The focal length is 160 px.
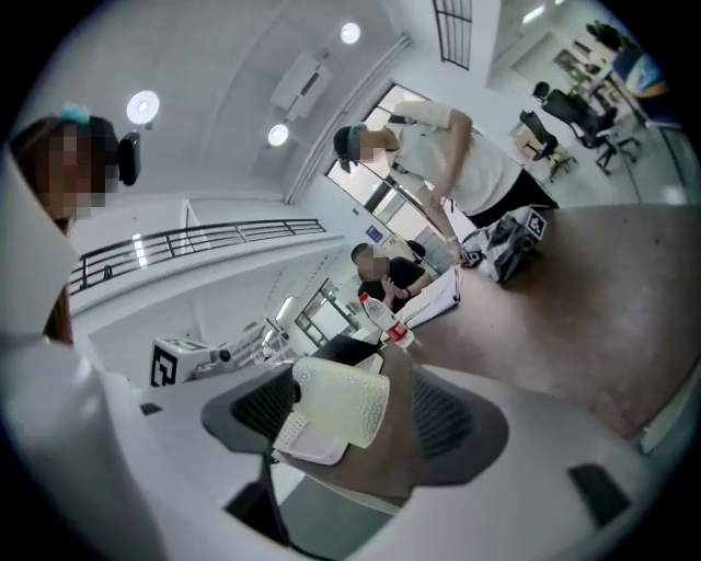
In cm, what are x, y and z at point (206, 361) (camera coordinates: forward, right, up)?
(15.3, -18.0, -9.5)

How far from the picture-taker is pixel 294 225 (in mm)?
3756

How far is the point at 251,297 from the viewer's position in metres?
3.059

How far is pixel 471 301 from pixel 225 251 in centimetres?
263.7

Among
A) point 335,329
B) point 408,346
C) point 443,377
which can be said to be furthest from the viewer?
point 335,329

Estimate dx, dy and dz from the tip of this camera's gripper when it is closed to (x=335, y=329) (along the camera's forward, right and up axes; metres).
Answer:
(5.376, -0.561, -1.489)

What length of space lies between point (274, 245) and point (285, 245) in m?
0.243

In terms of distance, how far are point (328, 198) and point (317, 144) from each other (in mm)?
1479

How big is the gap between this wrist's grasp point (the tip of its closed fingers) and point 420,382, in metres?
0.053

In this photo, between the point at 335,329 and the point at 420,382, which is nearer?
the point at 420,382

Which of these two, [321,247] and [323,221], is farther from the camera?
[323,221]

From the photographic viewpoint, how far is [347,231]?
422.5 cm

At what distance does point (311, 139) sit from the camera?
3.466 m

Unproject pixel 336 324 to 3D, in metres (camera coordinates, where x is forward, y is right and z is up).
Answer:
(5.416, -0.523, -1.371)

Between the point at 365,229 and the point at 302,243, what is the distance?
166.5 cm

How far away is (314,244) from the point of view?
135.09 inches

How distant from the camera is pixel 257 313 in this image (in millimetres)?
3807

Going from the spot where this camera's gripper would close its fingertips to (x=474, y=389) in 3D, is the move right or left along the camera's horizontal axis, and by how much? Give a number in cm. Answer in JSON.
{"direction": "right", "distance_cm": 5.6}

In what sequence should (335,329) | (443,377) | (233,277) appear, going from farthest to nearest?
(335,329), (233,277), (443,377)

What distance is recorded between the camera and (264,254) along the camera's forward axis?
2.434m

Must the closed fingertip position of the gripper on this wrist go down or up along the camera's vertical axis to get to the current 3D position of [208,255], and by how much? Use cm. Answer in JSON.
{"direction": "up", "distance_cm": 42.1}

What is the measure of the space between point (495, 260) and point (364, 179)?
4448mm

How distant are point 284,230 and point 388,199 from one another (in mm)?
2595

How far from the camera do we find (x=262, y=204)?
3.702m

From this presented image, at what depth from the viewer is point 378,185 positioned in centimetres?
377.0

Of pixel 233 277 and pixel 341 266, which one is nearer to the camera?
pixel 233 277

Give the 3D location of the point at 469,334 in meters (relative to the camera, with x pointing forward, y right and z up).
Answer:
(0.304, 0.252, -0.109)
